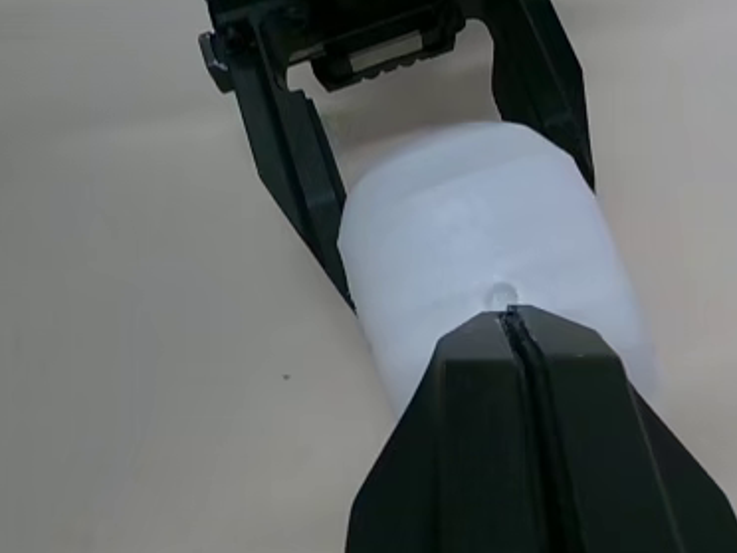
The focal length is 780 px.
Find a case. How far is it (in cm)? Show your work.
Location: (480, 248)
Opposite edges: (359, 324), (614, 243)
Apparent size = sqrt((614 - 359)^2 + (324 - 243)^2) = 268 px
True size ≈ 4.3 cm
Depth = focal length * true size / apparent size = 780 * 4.3 / 268 = 12.5 cm
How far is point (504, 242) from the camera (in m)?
0.122
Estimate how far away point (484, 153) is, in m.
0.131
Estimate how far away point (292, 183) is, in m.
0.161
